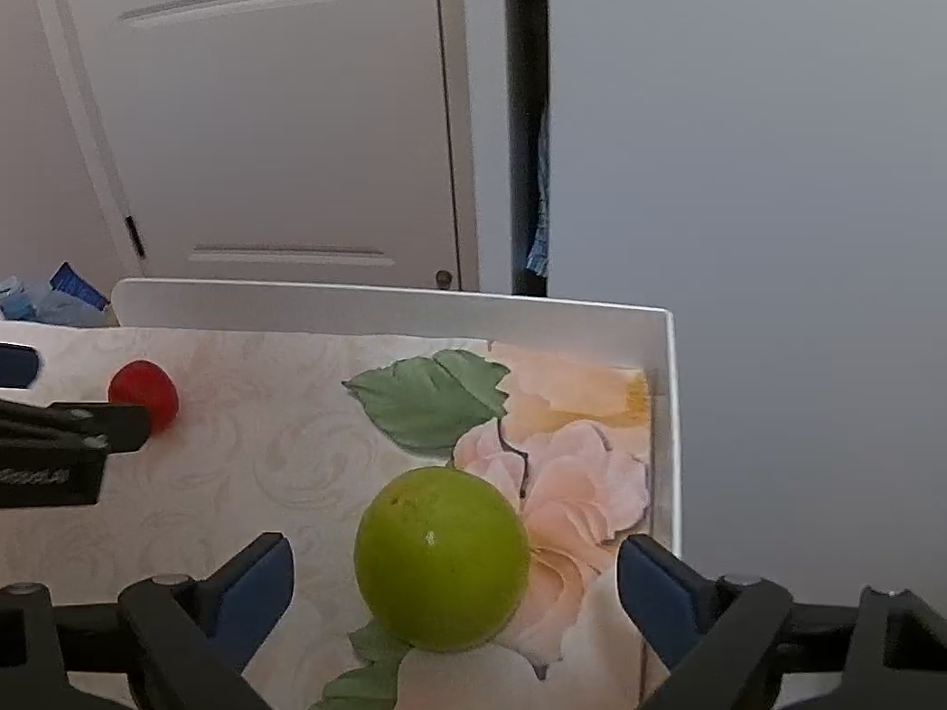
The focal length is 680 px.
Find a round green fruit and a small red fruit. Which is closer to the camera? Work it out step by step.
Round green fruit: at (439, 554), depth ≈ 17.8 cm
Small red fruit: at (143, 382), depth ≈ 27.1 cm
Compare the depths: 17.8 < 27.1
Closer to the camera: round green fruit
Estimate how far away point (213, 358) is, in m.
0.305
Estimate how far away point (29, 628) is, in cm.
7.1
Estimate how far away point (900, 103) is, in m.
0.236
